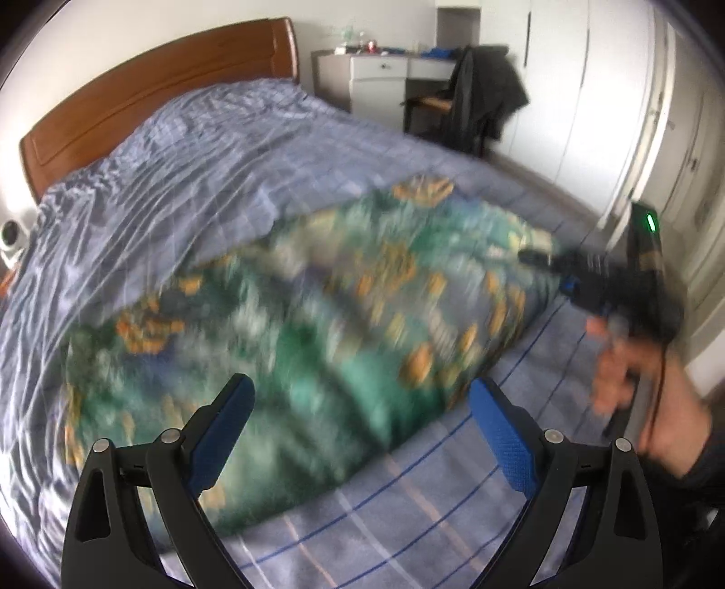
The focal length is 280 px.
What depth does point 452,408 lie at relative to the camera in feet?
0.638

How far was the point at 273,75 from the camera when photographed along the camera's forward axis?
1.233 meters

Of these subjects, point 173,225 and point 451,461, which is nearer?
point 451,461

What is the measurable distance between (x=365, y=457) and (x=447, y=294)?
0.500ft

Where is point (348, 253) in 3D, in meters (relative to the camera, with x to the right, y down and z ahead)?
(-0.015, -0.052, 0.309)

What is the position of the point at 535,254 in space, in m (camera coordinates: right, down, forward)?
(0.158, -0.041, 0.218)

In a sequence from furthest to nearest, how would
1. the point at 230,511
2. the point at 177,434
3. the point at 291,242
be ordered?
the point at 291,242 > the point at 230,511 > the point at 177,434

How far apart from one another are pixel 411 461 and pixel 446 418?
0.042 m

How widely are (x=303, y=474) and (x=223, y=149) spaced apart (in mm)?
913

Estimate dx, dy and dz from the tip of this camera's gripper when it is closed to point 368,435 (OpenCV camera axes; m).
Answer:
(0.005, 0.061, 0.052)

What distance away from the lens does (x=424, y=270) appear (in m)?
0.264

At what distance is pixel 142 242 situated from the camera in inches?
15.58

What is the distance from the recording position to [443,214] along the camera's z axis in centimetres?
32.2

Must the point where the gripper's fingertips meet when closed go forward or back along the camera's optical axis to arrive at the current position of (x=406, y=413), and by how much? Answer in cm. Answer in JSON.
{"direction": "forward", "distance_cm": 5.9}

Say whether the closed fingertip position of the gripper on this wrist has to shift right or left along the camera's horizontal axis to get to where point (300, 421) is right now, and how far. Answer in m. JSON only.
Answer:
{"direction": "left", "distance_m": 0.046}

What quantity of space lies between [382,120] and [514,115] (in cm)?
108.0

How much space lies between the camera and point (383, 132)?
2.238ft

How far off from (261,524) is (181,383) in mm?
139

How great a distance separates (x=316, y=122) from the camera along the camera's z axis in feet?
2.689

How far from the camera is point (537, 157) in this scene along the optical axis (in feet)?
5.327

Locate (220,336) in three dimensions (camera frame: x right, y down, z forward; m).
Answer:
(-0.133, 0.035, 0.239)

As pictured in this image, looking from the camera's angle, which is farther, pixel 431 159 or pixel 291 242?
pixel 431 159

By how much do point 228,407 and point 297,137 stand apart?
0.823 m

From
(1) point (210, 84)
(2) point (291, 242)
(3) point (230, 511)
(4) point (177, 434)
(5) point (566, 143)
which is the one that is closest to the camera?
(4) point (177, 434)

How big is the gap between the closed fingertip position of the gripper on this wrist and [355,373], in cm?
8.1

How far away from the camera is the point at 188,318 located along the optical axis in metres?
0.254

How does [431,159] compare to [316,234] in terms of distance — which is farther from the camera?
[431,159]
